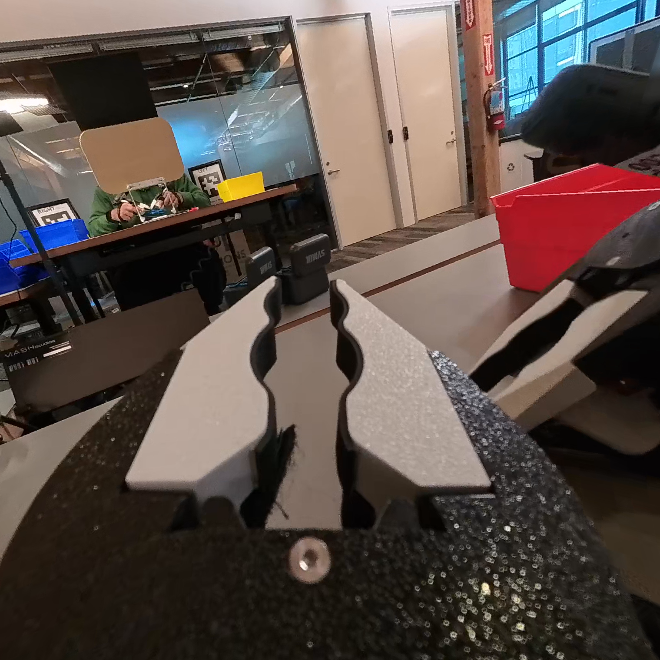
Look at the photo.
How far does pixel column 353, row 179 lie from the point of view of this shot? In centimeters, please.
Roughly 425.4 cm from the viewpoint.

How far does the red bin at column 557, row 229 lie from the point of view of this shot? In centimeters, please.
Roughly 32.7 cm from the viewpoint.

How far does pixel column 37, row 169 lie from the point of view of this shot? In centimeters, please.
Roughly 281.5 cm from the viewpoint.

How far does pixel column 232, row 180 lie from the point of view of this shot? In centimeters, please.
Roughly 177.0 cm from the viewpoint.

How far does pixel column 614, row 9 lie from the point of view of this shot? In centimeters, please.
Roughly 391.7 cm from the viewpoint.

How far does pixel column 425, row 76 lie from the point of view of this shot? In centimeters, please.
Roughly 432.5 cm from the viewpoint.

